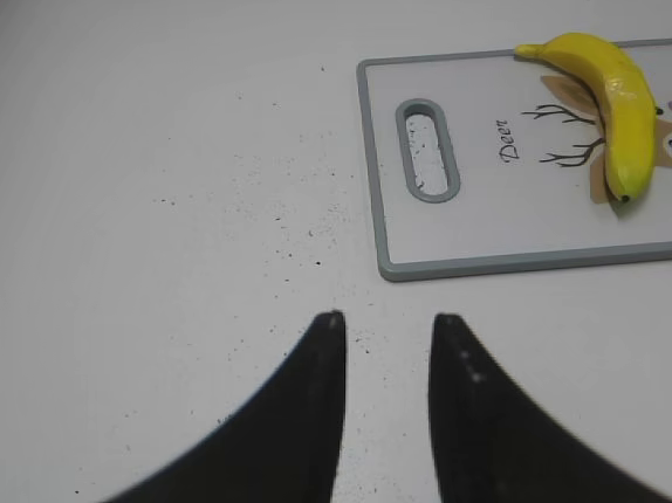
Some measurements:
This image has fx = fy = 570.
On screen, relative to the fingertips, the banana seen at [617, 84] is higher.
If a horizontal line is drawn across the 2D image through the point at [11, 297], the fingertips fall below it.
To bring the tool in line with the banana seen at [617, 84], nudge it right.
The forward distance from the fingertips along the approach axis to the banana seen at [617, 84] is 35 cm.
